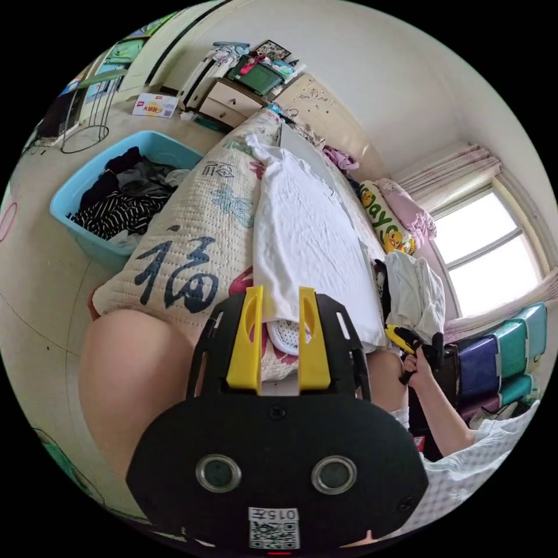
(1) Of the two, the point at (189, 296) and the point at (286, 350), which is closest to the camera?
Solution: the point at (189, 296)
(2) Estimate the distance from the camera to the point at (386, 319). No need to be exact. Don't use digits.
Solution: twenty-three inches
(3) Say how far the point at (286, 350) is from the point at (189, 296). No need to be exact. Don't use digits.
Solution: six inches
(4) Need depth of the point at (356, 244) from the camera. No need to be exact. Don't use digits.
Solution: twenty-four inches
